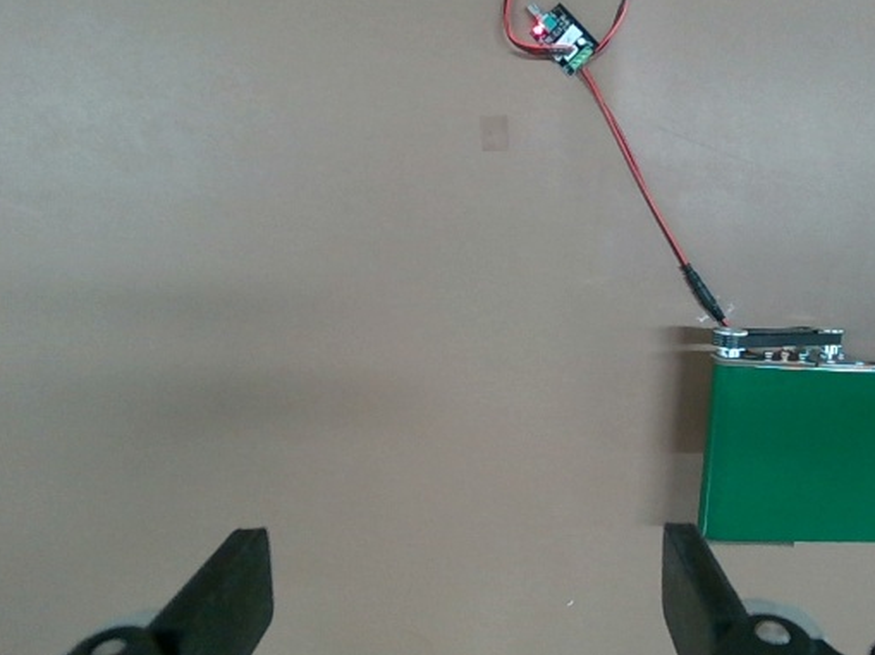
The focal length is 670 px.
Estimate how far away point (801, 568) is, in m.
0.636
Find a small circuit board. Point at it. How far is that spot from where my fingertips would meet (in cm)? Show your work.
Where the fingertips would meet: pixel (470, 541), depth ~ 16.4 cm
Small circuit board: pixel (559, 28), depth ~ 54.7 cm
Ahead = object depth - fingertip depth = 54.7 - 16.4 = 38.3 cm
Right of the fingertips ~ 4.9 cm
Down from the fingertips ~ -27.7 cm
Distance = sqrt(ahead**2 + right**2 + down**2) = sqrt(38.3**2 + 4.9**2 + (-27.7)**2) = 47.5 cm
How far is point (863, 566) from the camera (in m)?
0.639
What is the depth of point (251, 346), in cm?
57.6
